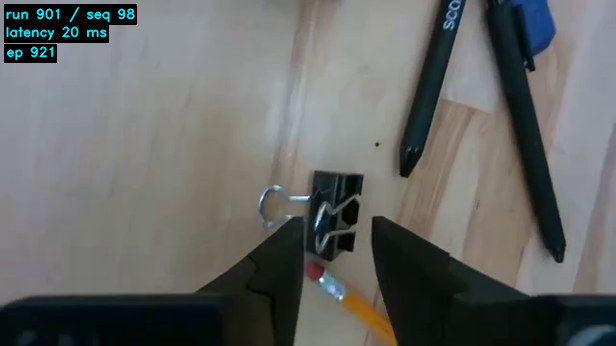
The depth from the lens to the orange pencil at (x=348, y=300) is 0.136 metres.
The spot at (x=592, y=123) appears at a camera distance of 0.170 metres.
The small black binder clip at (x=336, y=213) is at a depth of 0.120 metres.
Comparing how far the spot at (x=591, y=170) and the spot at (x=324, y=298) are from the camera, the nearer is the spot at (x=324, y=298).
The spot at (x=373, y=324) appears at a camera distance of 0.140 metres.
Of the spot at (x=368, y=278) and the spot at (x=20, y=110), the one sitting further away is the spot at (x=368, y=278).
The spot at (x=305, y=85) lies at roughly 0.123 metres from the camera.
